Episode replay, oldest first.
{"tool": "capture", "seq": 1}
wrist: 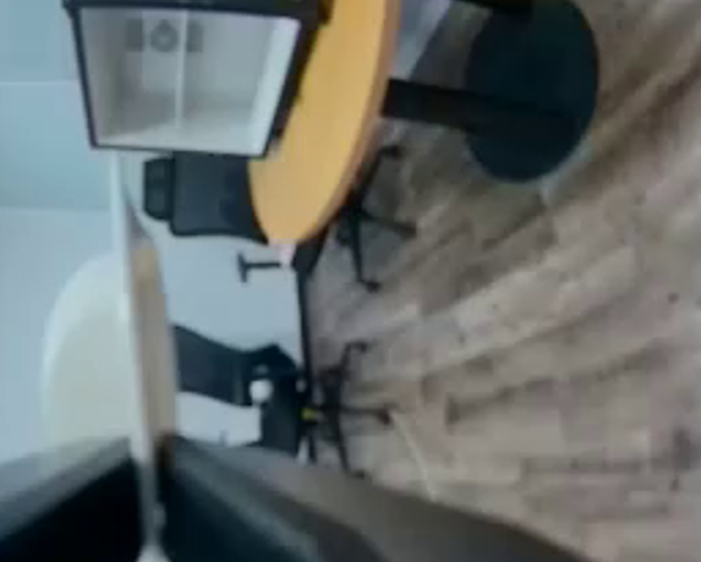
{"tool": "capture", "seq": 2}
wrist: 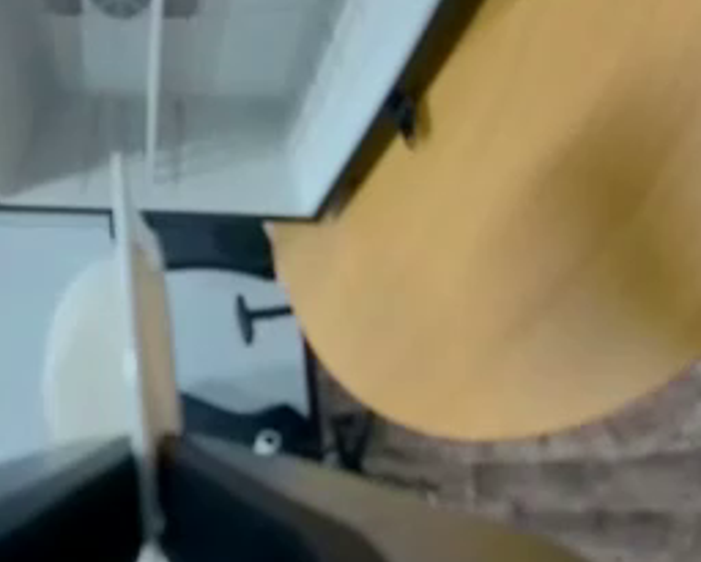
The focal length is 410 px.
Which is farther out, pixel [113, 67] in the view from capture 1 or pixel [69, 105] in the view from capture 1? pixel [69, 105] in the view from capture 1
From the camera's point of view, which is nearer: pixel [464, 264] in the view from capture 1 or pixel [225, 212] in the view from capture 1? pixel [464, 264] in the view from capture 1
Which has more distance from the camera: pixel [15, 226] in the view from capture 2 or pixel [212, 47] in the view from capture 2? pixel [15, 226] in the view from capture 2
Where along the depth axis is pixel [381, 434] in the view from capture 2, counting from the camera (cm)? 172 centimetres
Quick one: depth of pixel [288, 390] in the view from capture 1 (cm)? 190 centimetres
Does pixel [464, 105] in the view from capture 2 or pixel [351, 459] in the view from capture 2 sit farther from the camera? pixel [351, 459] in the view from capture 2
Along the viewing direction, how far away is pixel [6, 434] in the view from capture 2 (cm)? 140 centimetres
